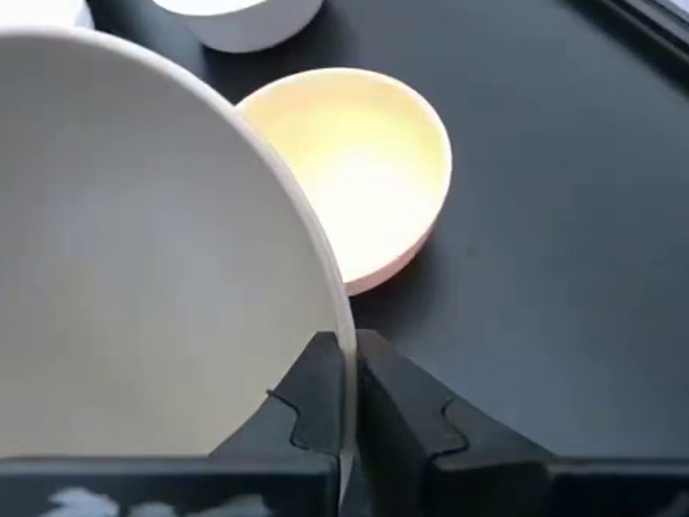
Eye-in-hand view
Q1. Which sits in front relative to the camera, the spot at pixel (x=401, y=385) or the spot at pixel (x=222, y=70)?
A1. spot at pixel (x=401, y=385)

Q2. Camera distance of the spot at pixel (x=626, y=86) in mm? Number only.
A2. 368

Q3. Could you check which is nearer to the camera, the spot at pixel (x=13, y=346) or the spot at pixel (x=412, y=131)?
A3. spot at pixel (x=13, y=346)

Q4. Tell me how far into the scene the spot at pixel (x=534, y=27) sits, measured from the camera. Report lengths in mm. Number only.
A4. 405

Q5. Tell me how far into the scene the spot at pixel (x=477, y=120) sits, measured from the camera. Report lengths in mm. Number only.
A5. 375

